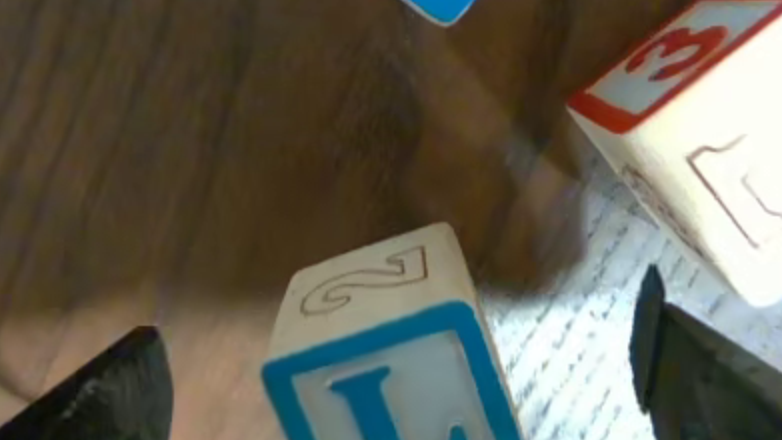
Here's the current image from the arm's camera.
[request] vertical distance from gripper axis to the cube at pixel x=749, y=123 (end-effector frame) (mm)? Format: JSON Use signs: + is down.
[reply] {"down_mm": -40}
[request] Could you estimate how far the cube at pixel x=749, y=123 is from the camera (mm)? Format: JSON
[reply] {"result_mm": 80}
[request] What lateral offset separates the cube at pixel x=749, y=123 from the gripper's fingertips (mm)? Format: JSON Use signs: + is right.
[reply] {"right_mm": 45}
